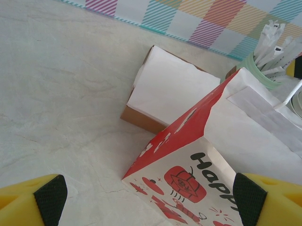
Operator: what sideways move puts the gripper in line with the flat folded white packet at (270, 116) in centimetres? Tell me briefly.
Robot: 14.5 cm to the right, more or less.
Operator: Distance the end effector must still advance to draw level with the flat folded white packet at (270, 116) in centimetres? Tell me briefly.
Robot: Around 12.5 cm to go.
